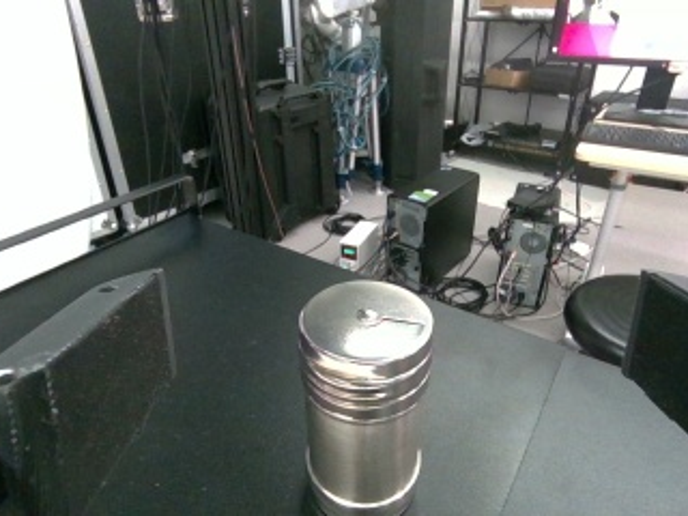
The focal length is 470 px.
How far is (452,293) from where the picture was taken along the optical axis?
5.712ft

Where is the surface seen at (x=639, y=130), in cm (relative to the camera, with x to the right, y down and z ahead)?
(75.5, -32.7, 116.8)

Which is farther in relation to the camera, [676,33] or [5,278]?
[5,278]

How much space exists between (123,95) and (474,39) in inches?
86.21

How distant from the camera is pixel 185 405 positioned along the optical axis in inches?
8.43

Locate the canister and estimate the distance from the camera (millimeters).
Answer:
(364, 396), 130 millimeters

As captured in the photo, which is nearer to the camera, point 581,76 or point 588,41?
point 588,41

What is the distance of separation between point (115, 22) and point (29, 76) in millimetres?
358

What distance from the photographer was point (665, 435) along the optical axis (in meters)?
0.195

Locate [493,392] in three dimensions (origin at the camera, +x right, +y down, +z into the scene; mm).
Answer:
(70, 63, 218)

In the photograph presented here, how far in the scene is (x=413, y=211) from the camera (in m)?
1.564

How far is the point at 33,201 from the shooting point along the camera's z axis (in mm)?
1562

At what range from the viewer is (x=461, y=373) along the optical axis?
22.9cm

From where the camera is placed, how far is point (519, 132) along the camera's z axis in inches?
111.24

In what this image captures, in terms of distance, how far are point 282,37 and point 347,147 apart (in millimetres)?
597

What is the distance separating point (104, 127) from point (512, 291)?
5.217 feet

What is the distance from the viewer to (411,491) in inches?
6.55

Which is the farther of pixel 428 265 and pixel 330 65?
pixel 330 65
